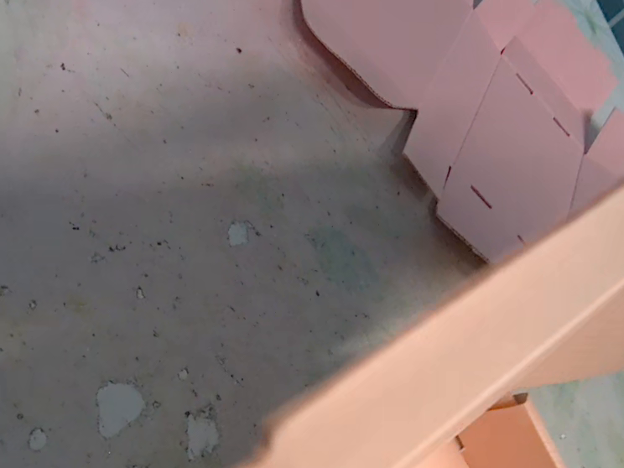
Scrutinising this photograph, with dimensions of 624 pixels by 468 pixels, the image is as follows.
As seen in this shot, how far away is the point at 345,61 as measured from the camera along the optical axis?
375 millimetres

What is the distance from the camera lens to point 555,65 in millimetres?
549

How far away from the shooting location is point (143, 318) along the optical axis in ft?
0.73

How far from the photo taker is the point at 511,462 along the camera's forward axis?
260 millimetres

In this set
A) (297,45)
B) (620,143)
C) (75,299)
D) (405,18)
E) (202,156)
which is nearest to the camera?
(75,299)

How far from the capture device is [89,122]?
0.829ft

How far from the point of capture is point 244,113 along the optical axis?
0.31 metres

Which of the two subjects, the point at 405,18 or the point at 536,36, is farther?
the point at 536,36

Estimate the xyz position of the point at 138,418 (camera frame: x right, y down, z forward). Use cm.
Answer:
(-6.7, 6.6, 20.2)

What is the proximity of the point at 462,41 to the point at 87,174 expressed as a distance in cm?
32.0

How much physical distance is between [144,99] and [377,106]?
160 millimetres

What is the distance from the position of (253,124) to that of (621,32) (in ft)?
1.92

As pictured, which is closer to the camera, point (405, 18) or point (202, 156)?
point (202, 156)

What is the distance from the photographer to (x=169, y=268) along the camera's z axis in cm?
24.2

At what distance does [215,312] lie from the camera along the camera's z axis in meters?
0.25

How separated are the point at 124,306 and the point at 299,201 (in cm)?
11.7

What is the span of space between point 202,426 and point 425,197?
0.21 meters

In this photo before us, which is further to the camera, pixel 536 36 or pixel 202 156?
pixel 536 36

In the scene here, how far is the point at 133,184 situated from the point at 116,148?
17 millimetres

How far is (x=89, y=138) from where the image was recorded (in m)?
0.25

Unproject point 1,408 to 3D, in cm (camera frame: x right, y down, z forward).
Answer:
(-10.7, 5.4, 17.5)

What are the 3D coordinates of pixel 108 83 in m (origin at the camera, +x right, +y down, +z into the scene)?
(-0.094, -0.062, 0.269)

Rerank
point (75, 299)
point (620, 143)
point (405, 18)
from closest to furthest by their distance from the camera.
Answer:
point (75, 299), point (405, 18), point (620, 143)
